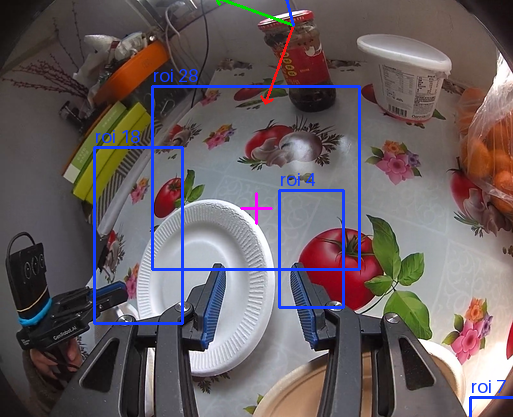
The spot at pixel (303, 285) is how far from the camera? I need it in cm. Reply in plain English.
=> In camera coordinates, the spot at pixel (303, 285) has a depth of 9.7 centimetres.
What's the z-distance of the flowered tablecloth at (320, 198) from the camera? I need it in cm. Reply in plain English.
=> Along the camera's viewing axis, the flowered tablecloth at (320, 198) is 17.3 centimetres out.
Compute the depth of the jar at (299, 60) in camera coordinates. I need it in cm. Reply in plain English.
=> The z-distance from the camera to the jar at (299, 60) is 16.6 centimetres.
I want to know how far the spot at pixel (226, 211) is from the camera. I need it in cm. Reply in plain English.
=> The range from the camera to the spot at pixel (226, 211) is 18.6 centimetres.
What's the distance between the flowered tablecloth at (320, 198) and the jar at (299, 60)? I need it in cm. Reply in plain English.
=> From the flowered tablecloth at (320, 198) to the jar at (299, 60) it is 15.9 centimetres.
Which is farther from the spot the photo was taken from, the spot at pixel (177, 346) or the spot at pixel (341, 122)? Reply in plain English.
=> Between the spot at pixel (177, 346) and the spot at pixel (341, 122), the one lying at greater depth is the spot at pixel (341, 122).
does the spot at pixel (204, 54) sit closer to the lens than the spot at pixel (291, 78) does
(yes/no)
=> No
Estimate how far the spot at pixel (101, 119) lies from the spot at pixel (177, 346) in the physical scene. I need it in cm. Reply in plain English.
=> A straight line from the spot at pixel (177, 346) to the spot at pixel (101, 119) would be 55.7 centimetres long.
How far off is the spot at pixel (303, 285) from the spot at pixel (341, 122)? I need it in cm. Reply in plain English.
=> The direct distance between the spot at pixel (341, 122) and the spot at pixel (303, 285) works out to 20.3 centimetres.
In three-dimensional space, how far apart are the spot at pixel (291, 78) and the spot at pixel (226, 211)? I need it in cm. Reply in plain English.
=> The estimated distance from the spot at pixel (226, 211) to the spot at pixel (291, 78) is 18.0 centimetres.
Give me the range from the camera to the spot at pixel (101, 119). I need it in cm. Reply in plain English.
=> The range from the camera to the spot at pixel (101, 119) is 34.3 centimetres.
